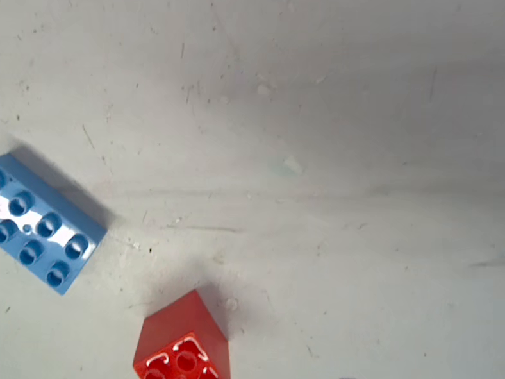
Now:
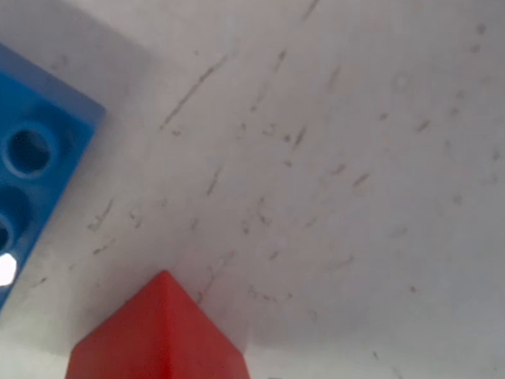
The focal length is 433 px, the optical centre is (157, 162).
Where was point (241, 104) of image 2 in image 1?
out of view
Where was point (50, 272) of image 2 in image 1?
out of view
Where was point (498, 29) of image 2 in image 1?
out of view
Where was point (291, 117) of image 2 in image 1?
out of view
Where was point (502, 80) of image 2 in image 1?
out of view
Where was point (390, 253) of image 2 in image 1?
out of view
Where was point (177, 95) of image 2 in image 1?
out of view
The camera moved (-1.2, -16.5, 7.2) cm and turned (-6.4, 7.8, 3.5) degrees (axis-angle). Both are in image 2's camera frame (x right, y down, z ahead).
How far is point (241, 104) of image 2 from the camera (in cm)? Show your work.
In image 1: out of view, so can't triangulate
Depth ≈ 9.3 cm
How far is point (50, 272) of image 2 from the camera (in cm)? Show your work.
In image 1: out of view, so can't triangulate
Depth ≈ 10.3 cm
